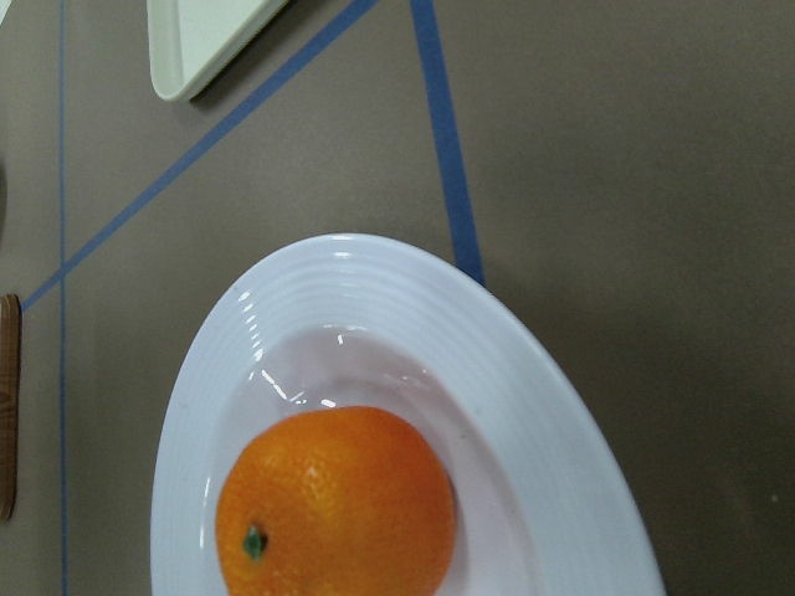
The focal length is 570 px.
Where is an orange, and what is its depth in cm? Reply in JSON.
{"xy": [336, 503], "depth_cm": 15.2}
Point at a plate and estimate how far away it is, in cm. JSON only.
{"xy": [343, 319], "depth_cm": 18.6}
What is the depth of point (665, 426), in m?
0.145
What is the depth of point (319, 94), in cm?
25.4
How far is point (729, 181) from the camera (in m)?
0.139
